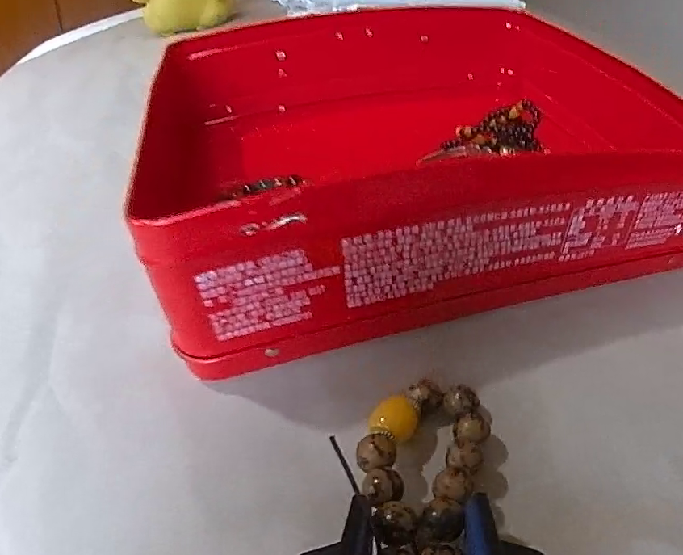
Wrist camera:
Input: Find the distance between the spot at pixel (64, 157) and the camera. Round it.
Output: The camera is 0.33 metres from the spot at pixel (64, 157).
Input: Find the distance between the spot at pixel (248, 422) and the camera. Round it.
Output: The camera is 0.15 metres from the spot at pixel (248, 422).
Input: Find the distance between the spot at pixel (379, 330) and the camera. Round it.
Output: The camera is 0.17 metres from the spot at pixel (379, 330).
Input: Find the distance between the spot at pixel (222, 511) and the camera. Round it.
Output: The camera is 0.13 metres from the spot at pixel (222, 511).
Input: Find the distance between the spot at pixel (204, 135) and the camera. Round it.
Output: The camera is 0.31 metres from the spot at pixel (204, 135).
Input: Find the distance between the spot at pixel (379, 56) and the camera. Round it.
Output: The camera is 0.33 metres from the spot at pixel (379, 56).
